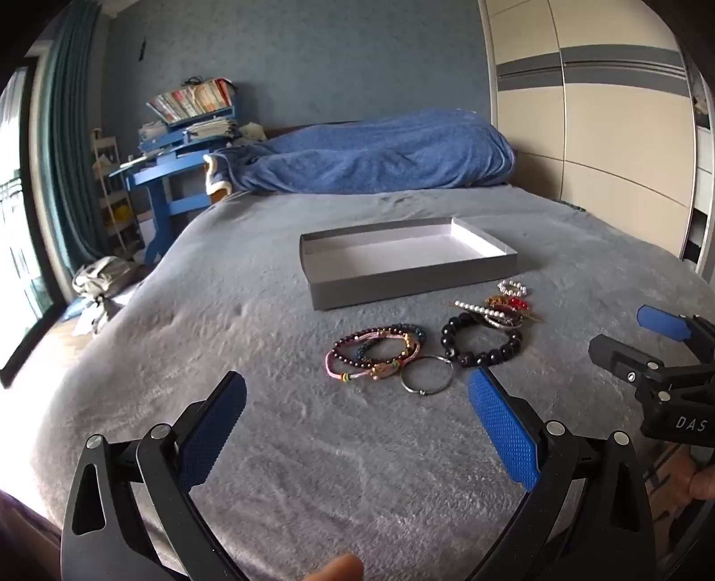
Input: How far away from the viewer does the point at (224, 244) sit? I need it in mm. Just the number.
Output: 550
Input: How far away from the viewer does the point at (418, 297) sit? I need it in mm. Just the number.
Output: 322
Input: How far away from the viewer does the point at (264, 150) sit? I need it in mm. Just the number.
Output: 1199
Input: How far away from the viewer does the point at (506, 121) sit? I need it in mm. Just the number.
Output: 1559
Input: How far away from the viewer does the point at (478, 447) sit? I need it in mm. Just the number.
Output: 147
Input: How far away from the viewer does the point at (337, 322) sit? I need it in mm. Just the number.
Output: 292
Input: Give me the depth of the point at (314, 281). I need it in mm. Just the number.
Output: 372
Input: Length of the straight line joining the point at (264, 150) and the point at (506, 121)? I need it in mm. Just the number.
Output: 1748
